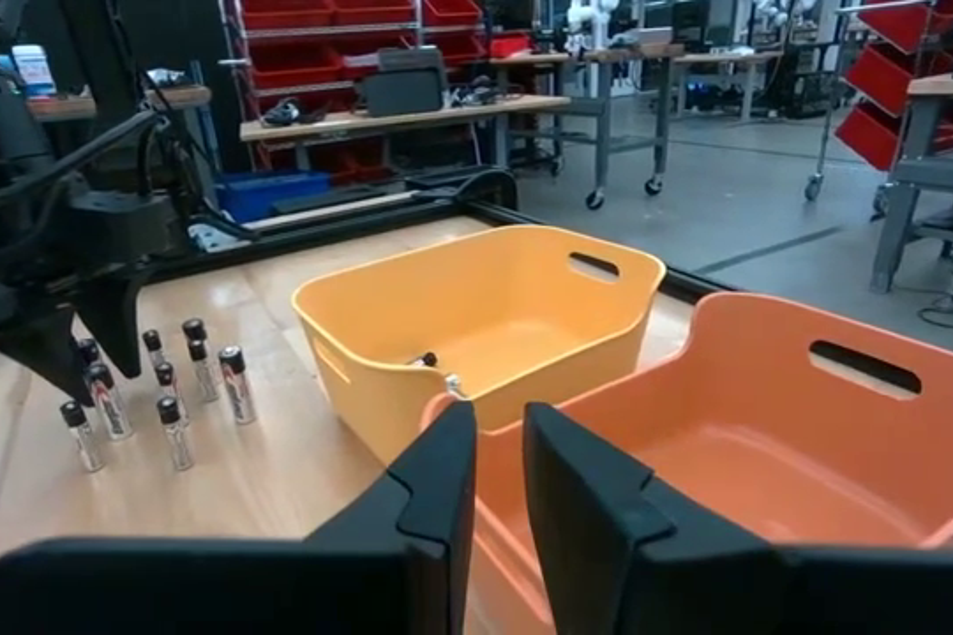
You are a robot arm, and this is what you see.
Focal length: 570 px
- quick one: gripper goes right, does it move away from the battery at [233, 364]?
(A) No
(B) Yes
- (B) Yes
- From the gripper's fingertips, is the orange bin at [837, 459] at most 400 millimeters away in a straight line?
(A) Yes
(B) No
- (A) Yes
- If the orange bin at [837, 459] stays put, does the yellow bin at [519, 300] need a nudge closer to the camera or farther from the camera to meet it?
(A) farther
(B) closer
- (B) closer
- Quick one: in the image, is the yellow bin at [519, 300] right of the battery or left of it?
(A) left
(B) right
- (B) right
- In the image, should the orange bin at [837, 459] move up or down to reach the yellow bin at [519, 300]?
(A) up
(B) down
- (A) up
